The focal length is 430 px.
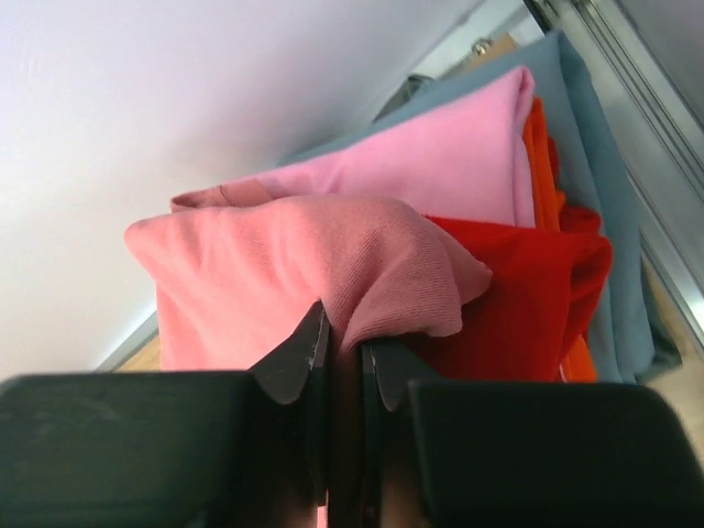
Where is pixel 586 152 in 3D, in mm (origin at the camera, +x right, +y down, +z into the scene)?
(116, -55, 212)

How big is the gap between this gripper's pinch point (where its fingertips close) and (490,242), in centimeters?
5.7

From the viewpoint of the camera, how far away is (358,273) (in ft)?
0.382

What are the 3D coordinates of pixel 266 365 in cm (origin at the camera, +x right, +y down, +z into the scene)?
(-1.8, 2.1, 8.9)

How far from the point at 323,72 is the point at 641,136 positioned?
0.184 metres

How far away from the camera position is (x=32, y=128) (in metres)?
0.221

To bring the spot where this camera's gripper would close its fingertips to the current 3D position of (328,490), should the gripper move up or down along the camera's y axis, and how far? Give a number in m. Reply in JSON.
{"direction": "down", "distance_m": 0.030}

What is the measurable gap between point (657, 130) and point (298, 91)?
0.204m

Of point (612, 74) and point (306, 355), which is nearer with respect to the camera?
point (306, 355)

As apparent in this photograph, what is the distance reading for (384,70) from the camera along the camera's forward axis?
29.0cm

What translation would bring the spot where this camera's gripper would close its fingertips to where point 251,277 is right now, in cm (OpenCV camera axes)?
(-3.8, -1.2, 2.1)

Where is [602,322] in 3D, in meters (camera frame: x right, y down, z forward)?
(0.117, 0.028, 0.201)

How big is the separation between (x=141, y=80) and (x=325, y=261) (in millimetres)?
169

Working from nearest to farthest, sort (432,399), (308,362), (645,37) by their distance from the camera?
(432,399) < (308,362) < (645,37)

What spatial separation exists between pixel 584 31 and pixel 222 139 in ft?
0.750

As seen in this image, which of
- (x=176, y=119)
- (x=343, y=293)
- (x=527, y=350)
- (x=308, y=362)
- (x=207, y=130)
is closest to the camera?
(x=308, y=362)

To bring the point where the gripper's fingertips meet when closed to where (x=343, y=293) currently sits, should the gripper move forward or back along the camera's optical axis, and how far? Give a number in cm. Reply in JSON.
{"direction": "back", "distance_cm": 3.5}

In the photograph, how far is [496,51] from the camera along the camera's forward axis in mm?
258

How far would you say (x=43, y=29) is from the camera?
177mm

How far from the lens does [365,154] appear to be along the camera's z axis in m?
0.247

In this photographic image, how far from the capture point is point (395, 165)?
233mm

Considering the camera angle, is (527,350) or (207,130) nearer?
(527,350)

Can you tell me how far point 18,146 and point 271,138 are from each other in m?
0.151

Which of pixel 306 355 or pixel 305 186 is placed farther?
pixel 305 186

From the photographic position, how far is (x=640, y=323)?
0.202 metres

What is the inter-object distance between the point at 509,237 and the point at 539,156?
6.7 centimetres

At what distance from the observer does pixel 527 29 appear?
248 millimetres
